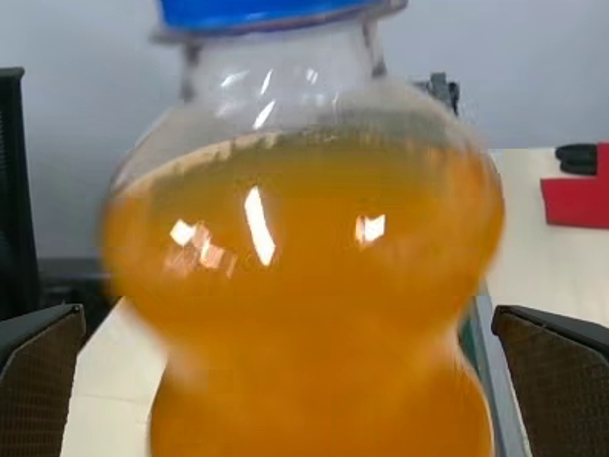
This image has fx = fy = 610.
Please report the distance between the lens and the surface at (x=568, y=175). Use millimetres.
552 millimetres

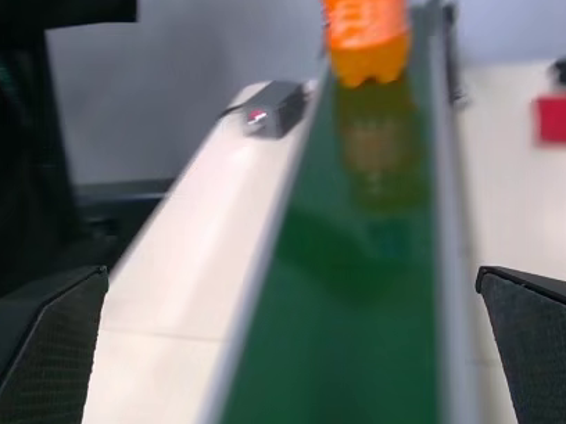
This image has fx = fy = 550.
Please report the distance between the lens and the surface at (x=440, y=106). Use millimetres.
380 millimetres

